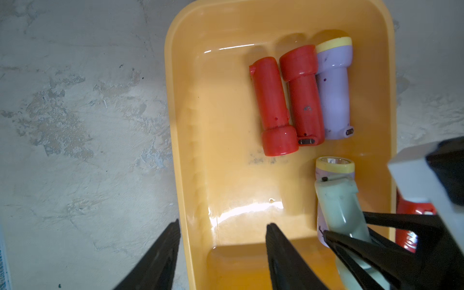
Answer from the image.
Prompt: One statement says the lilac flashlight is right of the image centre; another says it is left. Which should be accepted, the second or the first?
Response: the first

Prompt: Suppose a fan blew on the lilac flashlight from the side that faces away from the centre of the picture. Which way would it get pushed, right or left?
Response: left

